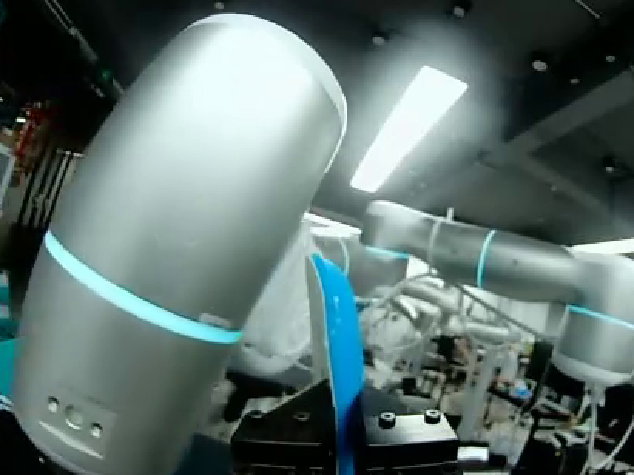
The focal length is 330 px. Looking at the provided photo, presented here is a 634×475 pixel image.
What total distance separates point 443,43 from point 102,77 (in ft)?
11.283

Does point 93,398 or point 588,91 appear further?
point 588,91

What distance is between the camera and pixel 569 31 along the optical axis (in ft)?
3.895

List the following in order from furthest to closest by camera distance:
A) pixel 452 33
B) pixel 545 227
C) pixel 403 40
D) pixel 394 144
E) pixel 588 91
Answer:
pixel 545 227 → pixel 394 144 → pixel 403 40 → pixel 452 33 → pixel 588 91

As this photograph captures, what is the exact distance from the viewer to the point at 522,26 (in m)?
1.370

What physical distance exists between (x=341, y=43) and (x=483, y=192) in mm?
2384

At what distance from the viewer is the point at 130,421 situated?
0.268 feet

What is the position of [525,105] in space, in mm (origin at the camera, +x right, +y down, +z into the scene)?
(1524, -1040, 1943)

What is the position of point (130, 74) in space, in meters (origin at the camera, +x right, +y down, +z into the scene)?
(-2.202, -1.940, 3.014)

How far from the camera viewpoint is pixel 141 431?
0.085 meters

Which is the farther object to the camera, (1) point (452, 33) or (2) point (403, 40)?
(2) point (403, 40)

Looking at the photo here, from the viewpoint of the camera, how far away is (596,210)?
2510 mm

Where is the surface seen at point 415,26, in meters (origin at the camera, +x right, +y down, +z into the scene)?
(0.612, -1.422, 1.770)

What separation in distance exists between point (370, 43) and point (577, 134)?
73.79 inches

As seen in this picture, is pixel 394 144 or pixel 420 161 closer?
pixel 394 144

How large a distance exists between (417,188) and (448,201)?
1.647ft

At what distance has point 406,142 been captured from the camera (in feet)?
7.532

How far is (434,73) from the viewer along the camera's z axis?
5.080 ft

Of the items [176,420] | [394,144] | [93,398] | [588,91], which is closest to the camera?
[93,398]

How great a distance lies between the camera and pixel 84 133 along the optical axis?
11.404ft

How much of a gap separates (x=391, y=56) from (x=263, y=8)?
3.351 feet

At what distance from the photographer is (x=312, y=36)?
2157 mm

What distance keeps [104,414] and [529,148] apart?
2701mm
